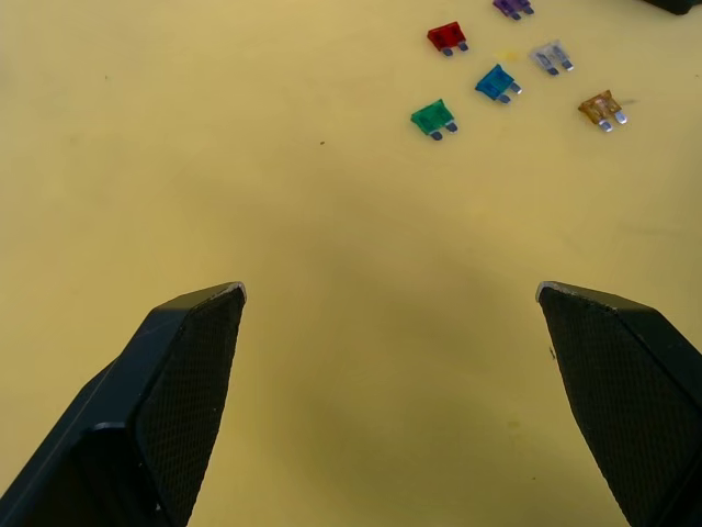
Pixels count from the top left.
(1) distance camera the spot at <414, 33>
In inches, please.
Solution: 9.1 in.
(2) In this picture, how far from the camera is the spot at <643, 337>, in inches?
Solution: 2.7 in.
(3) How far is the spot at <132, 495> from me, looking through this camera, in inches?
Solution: 2.3 in.
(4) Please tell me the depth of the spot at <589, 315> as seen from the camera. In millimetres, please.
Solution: 81 mm.
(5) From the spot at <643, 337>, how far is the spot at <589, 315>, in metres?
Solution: 0.013 m.
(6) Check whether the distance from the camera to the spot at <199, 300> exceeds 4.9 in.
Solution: No.
